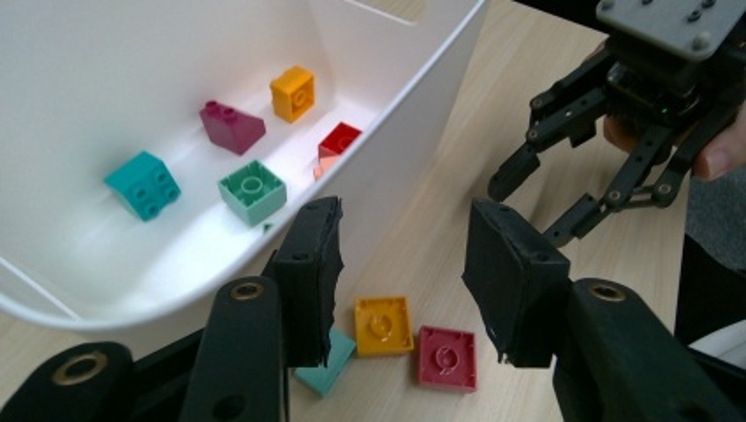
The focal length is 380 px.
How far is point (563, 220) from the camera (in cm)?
22.0
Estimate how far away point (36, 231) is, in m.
0.212
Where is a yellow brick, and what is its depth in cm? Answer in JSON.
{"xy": [382, 324], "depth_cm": 22.5}
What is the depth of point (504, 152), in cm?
32.8
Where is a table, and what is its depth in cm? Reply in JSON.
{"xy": [528, 53], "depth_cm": 41.9}
